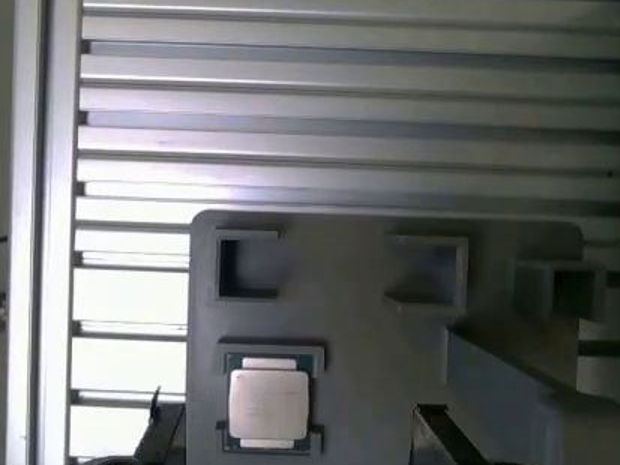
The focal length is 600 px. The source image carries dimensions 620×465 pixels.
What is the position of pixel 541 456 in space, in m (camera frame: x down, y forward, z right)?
(0.077, 0.208, 0.078)

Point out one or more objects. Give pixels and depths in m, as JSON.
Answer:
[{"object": "cpu", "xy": [267, 402], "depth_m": 0.314}]

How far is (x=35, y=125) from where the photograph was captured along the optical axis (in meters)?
0.319

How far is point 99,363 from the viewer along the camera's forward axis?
0.328m

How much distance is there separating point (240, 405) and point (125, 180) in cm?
14.0

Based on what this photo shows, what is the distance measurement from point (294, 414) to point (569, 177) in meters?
0.202

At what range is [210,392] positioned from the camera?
1.066 feet

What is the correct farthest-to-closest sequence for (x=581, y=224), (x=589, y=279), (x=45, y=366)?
(x=581, y=224), (x=45, y=366), (x=589, y=279)

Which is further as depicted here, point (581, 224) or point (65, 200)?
point (581, 224)

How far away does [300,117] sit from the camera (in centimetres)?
33.4

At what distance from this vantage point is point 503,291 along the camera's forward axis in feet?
1.114

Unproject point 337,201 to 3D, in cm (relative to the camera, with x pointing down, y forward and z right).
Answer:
(-1.7, 33.6, 1.4)

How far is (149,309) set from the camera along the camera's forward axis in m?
0.329

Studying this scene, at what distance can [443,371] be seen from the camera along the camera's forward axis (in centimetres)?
33.7

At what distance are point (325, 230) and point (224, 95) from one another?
9.4 centimetres

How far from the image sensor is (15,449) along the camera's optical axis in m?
0.322

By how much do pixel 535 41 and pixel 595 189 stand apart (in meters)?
0.090
